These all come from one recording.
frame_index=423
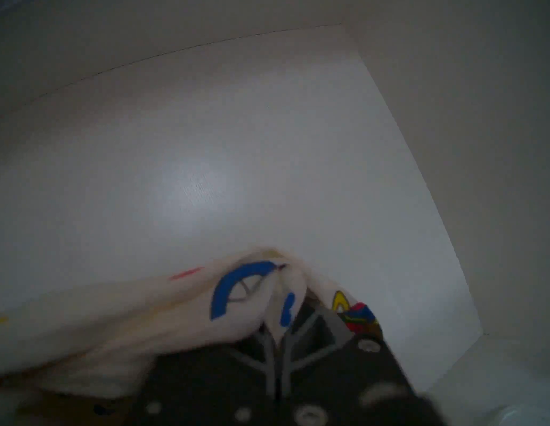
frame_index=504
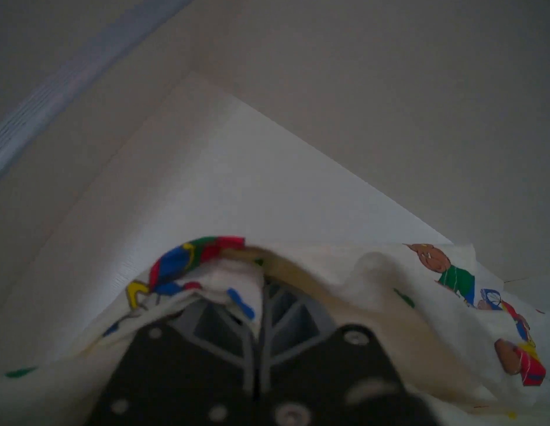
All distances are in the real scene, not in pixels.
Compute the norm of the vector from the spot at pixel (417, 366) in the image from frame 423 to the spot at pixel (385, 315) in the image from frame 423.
6.4in
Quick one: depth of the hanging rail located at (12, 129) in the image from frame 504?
6.0in
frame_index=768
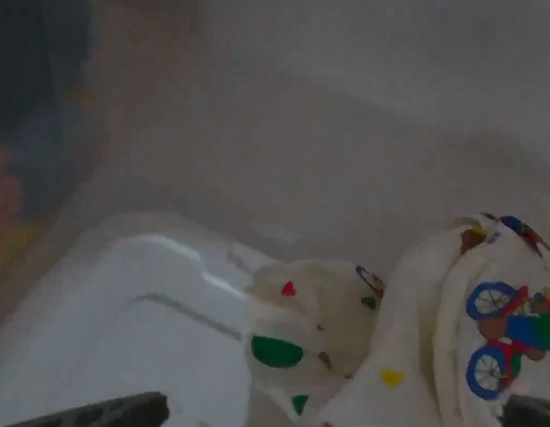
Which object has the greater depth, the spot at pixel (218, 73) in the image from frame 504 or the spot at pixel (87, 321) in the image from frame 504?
The spot at pixel (218, 73) in the image from frame 504
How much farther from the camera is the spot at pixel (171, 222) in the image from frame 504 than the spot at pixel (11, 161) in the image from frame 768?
6.9in
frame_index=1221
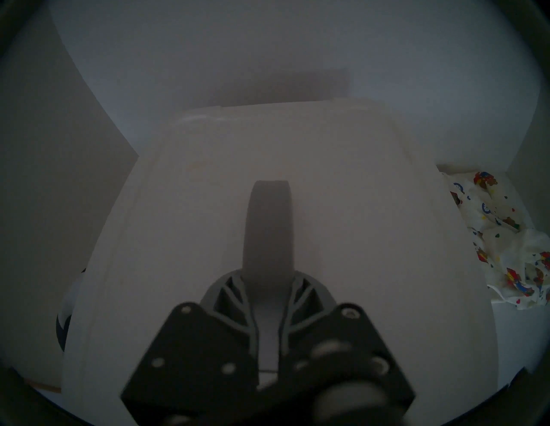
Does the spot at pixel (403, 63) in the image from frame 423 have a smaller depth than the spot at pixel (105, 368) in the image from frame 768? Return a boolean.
False
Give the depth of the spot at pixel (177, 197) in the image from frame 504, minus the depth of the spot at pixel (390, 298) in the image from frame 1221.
13.0in
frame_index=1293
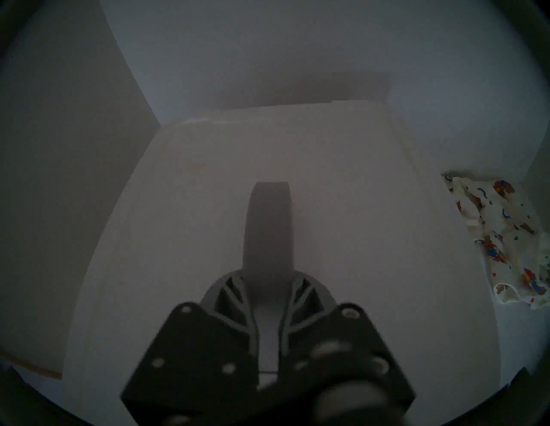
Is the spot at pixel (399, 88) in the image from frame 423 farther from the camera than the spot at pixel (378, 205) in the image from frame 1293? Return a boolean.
True
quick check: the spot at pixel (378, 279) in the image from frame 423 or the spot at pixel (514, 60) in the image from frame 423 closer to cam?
The spot at pixel (514, 60) in the image from frame 423
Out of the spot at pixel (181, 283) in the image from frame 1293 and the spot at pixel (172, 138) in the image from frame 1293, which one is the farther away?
The spot at pixel (172, 138) in the image from frame 1293
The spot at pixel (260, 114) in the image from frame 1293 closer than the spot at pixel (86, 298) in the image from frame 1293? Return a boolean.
False
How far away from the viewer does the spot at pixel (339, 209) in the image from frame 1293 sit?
6.2in
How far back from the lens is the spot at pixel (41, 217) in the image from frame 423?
16.0in
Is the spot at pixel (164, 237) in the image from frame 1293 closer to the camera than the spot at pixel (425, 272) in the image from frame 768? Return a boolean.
True
